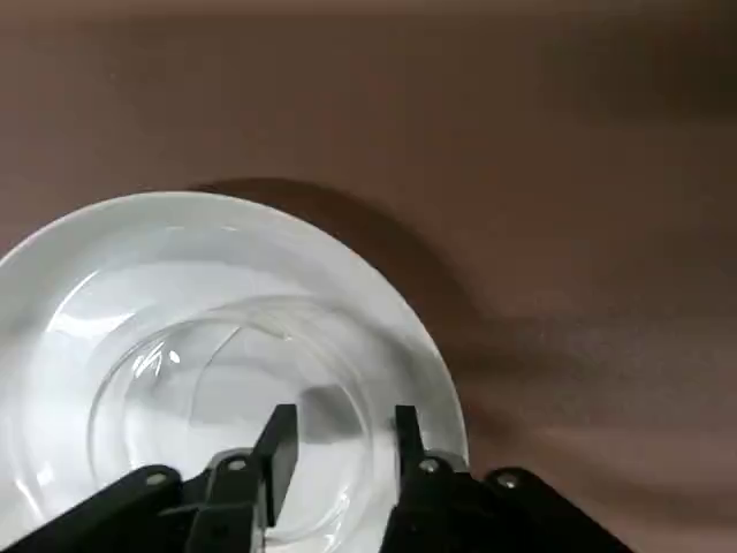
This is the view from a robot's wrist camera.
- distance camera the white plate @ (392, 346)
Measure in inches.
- Around 6.1 inches.
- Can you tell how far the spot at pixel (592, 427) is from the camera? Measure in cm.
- Roughly 15.9 centimetres from the viewpoint.
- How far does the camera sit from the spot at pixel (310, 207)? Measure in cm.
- It's 15.5 centimetres away.
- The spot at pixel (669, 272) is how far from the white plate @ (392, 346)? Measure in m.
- I get 0.097 metres.
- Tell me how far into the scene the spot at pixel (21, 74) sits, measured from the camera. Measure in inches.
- The depth is 6.1 inches.
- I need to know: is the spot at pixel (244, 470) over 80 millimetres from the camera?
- Yep.
